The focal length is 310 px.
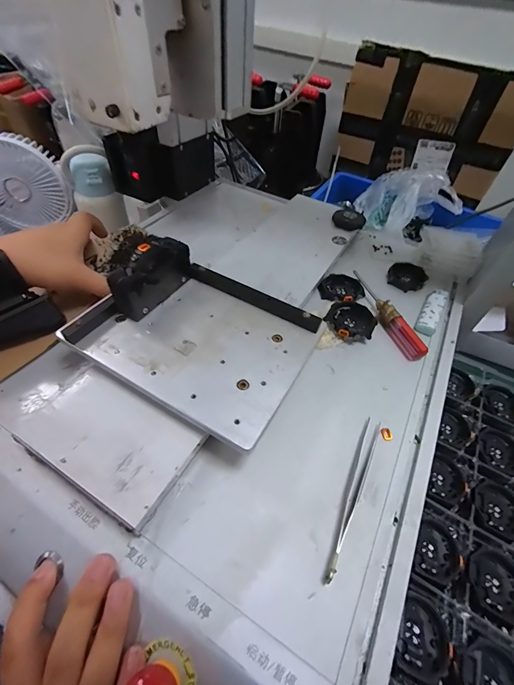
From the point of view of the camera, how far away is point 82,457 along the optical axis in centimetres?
22.2

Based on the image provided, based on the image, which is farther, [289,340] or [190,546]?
[289,340]

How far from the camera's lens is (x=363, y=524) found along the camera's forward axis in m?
0.229

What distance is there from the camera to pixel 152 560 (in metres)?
0.204

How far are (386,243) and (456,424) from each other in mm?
274

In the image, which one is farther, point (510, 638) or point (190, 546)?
point (510, 638)

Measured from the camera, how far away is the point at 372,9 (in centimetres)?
64.6

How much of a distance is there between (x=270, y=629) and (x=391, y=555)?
9.6 centimetres

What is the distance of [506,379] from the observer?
412 mm

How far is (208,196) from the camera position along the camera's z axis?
0.554 metres

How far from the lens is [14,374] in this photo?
0.285 meters

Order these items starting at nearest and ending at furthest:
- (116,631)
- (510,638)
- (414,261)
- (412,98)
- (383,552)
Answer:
(116,631) → (383,552) → (510,638) → (414,261) → (412,98)

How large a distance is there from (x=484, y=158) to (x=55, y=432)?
2.825ft

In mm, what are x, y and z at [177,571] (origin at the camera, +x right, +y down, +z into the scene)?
(-51, 148, 201)

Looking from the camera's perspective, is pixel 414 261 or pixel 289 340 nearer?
pixel 289 340

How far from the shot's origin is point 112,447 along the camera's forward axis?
228 mm

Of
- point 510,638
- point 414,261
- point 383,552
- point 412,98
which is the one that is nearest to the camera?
point 383,552

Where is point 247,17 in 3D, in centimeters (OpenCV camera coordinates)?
(-1.0, -31.1, 29.7)

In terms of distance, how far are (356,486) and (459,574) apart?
0.138 meters

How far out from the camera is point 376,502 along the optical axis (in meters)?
0.240

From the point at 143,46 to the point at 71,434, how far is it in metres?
0.302

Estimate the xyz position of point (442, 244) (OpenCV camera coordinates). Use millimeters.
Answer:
(247, -131, 415)

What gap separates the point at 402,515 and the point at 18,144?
71.3 centimetres
